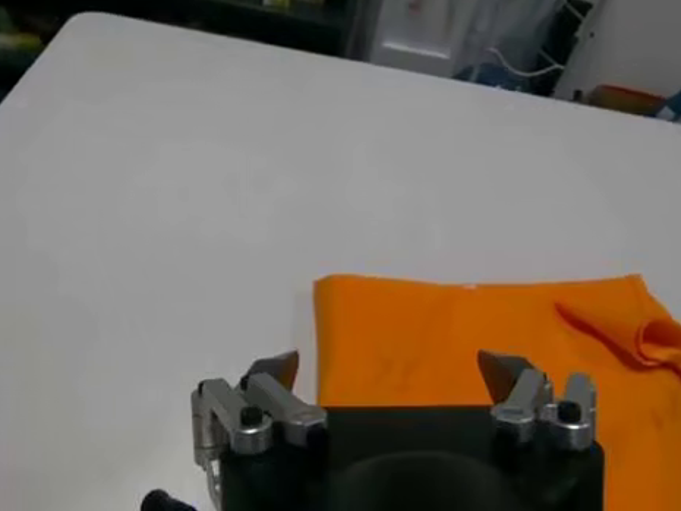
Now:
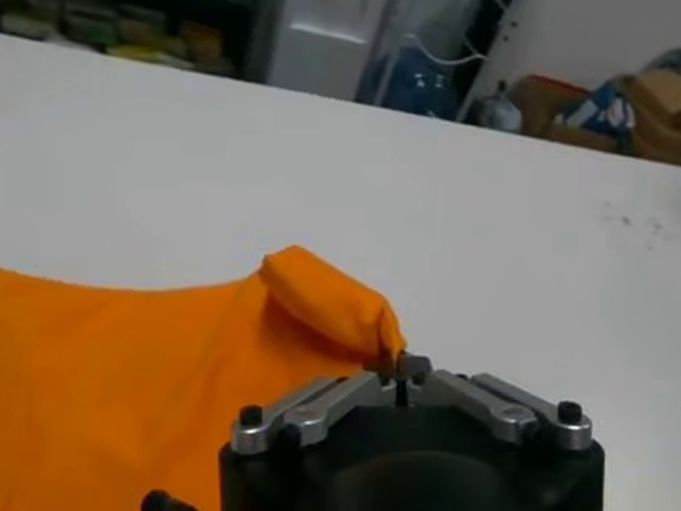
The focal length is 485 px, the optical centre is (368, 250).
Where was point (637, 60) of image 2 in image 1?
out of view
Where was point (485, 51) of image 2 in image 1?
[564, 61]
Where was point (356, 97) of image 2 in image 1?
hidden
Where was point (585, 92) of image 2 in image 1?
[661, 100]
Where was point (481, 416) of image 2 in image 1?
on the gripper
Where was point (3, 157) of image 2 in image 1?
[265, 125]
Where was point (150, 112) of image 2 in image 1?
[353, 94]
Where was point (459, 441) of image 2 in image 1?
on the gripper
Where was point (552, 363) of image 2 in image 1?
out of view
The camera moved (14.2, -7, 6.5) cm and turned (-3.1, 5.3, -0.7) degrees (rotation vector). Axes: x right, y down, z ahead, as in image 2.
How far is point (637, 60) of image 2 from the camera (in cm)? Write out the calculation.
Same point in image 1: out of view, so can't triangulate
Depth: about 211.1 cm
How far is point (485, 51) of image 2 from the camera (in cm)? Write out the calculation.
Same point in image 1: (564, 61)
Lens distortion: small
With the camera's turn undone = (564, 61) rotated by (3.1, -5.3, 0.7) degrees = (520, 39)
Disparity in x = 520 - 485 = 35 px
Pixels from centre = 520 - 368 = 152 px
Depth = (focal length * move right - pixels from centre * move ahead) / disparity = (485 * 14.2 - 152 * 6.5) / 35 = (6887 - 988) / 35 = 5899 / 35 = 168.5 cm
